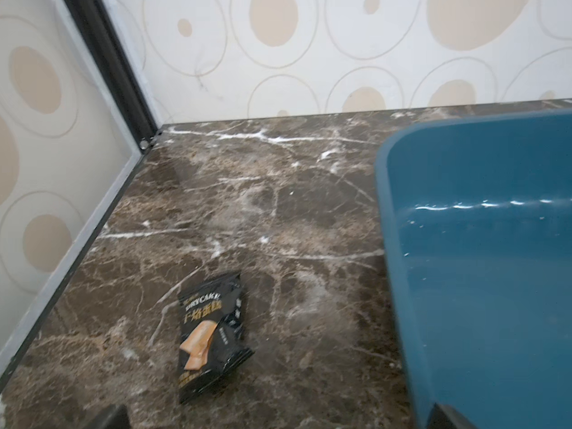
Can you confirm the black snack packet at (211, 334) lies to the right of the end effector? no
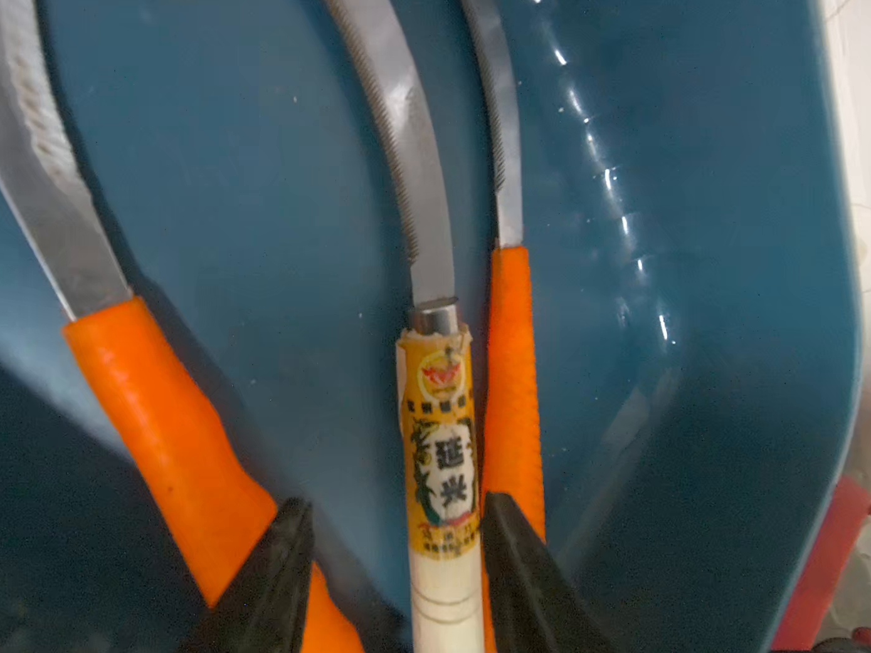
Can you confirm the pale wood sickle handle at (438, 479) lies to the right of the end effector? yes
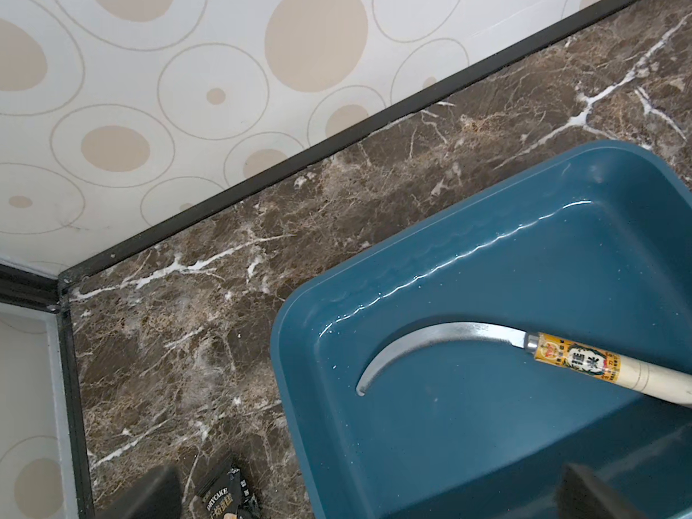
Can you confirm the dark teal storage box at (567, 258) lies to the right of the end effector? yes
